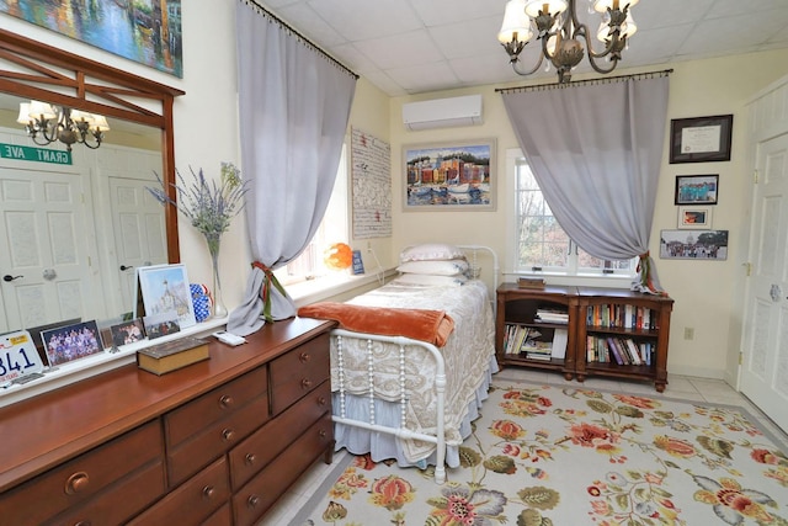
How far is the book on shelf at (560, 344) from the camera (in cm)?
341.2
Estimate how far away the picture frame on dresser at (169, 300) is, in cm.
166.2
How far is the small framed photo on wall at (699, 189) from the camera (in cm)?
320.7
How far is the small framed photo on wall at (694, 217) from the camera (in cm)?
323.0
